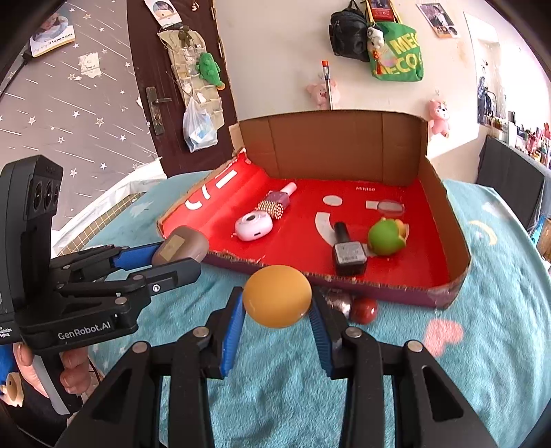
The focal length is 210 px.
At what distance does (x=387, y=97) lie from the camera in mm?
953

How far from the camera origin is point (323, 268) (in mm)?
230

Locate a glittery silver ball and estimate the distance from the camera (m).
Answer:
(339, 301), 0.171 m

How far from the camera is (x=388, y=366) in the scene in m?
0.062

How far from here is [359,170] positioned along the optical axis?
0.356 meters

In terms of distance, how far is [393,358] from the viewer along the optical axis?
0.064 meters

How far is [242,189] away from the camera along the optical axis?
0.386 meters

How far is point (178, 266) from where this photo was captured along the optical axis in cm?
13.4

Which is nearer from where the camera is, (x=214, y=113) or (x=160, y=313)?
(x=160, y=313)

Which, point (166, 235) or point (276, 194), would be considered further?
point (276, 194)

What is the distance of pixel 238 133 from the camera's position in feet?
1.300

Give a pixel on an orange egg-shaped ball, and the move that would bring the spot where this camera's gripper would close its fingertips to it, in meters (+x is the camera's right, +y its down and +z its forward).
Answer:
(277,295), offset (0.000, -0.007, -0.023)

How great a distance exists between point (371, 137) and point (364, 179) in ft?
0.278

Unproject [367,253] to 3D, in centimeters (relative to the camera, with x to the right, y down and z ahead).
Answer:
(10.8, 1.6, 23.5)

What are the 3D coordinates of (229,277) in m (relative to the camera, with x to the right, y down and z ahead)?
(-0.056, 0.046, 0.247)

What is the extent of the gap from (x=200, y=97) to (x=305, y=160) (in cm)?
101.0

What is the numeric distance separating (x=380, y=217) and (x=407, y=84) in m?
1.249

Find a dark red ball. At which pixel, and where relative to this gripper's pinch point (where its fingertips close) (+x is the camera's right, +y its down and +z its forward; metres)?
(364, 309), offset (0.074, 0.024, 0.033)

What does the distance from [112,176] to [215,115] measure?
801 mm

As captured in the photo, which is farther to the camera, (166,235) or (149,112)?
(149,112)
